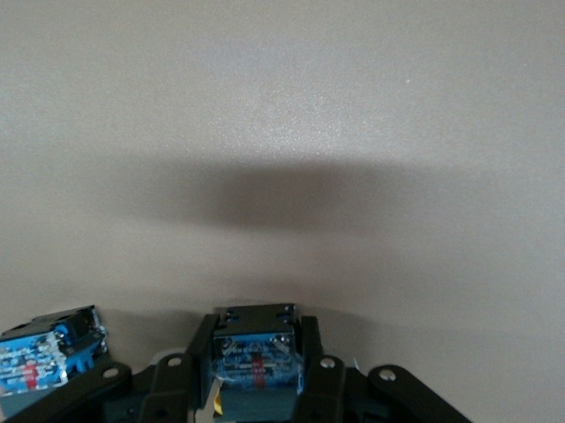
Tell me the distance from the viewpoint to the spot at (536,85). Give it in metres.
0.142 m.

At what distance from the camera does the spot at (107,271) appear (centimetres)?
16.5 cm.

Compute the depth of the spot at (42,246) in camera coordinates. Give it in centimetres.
16.5 cm.

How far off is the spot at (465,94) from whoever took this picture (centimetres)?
14.4 cm.

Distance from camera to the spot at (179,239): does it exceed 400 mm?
No.

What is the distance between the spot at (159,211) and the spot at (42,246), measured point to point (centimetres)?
6.2 cm.

